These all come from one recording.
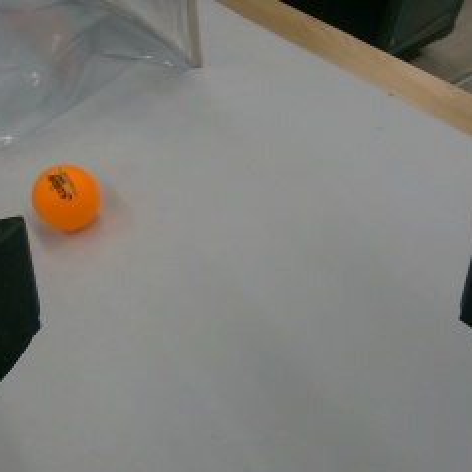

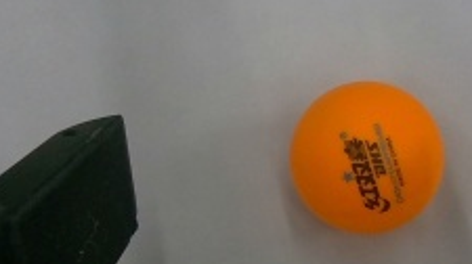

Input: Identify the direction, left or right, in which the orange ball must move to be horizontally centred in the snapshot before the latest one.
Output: Right.
